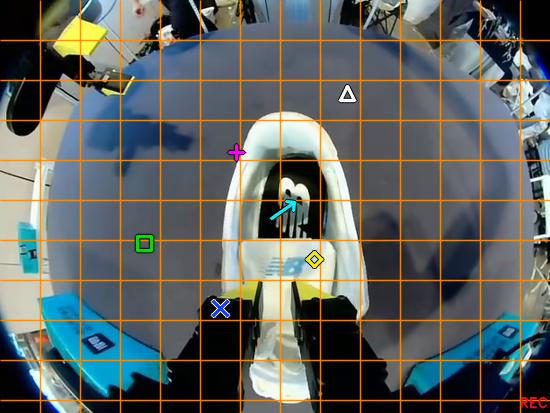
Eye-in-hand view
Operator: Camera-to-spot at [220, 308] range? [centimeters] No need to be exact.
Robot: 8
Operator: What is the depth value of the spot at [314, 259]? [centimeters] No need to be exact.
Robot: 11
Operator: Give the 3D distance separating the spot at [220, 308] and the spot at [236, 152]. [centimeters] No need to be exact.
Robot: 18
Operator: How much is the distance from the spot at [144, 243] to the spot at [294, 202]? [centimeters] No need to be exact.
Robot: 22
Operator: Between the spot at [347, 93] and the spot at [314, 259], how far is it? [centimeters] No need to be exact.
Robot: 23
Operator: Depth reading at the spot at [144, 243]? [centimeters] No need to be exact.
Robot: 22
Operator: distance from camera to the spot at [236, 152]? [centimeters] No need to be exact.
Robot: 22
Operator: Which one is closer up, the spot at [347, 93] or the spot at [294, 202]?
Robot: spot at [294, 202]
